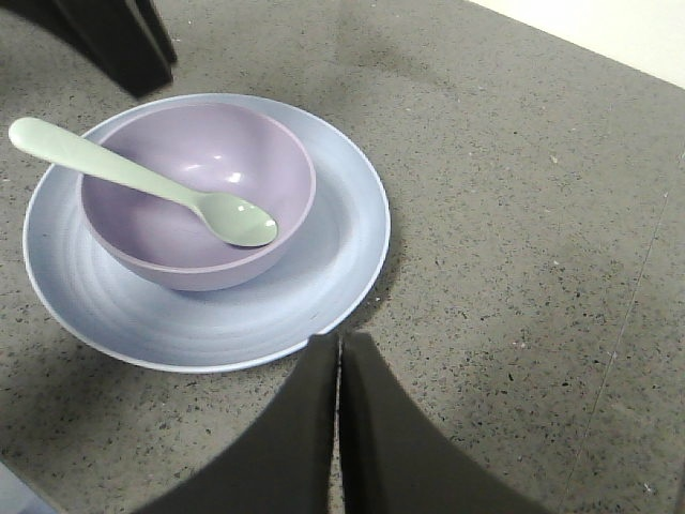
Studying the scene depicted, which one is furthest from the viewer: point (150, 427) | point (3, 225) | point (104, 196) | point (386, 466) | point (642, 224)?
point (642, 224)

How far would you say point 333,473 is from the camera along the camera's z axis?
100 millimetres

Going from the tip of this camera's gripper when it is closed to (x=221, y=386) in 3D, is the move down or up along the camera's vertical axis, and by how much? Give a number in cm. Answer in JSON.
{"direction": "down", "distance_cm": 4.9}

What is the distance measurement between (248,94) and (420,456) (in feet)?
1.395

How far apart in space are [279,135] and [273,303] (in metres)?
0.118

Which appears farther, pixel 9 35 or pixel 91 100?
pixel 9 35

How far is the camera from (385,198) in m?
0.359

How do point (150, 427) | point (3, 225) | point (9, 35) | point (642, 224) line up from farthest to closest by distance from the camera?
point (9, 35) > point (642, 224) > point (3, 225) > point (150, 427)

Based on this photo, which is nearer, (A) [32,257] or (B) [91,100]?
(A) [32,257]

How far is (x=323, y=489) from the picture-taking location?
64 mm

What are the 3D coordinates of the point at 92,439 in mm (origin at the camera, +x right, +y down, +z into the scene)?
(-129, 101, 275)

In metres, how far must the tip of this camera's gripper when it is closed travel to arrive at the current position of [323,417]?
0.038

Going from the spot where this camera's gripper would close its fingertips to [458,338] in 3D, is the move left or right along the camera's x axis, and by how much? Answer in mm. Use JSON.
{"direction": "right", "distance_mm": 74}

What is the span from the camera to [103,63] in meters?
0.233

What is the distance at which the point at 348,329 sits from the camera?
0.331 metres

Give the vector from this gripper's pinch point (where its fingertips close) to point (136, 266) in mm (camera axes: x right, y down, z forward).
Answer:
(-108, -19, 157)

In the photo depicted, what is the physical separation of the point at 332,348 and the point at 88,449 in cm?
22.5

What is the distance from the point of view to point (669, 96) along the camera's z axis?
536 mm

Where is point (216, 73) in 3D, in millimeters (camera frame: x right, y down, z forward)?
(-112, -153, 468)

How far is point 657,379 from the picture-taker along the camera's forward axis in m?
0.337

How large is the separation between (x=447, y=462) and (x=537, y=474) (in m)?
0.259

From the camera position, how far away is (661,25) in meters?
0.517

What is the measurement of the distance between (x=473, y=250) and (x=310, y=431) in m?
0.324

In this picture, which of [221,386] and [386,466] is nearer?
[386,466]

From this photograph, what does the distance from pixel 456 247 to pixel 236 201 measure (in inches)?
6.32

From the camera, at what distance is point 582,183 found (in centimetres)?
44.2

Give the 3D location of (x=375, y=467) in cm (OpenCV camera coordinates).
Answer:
(0.4, 2.8, 6.7)
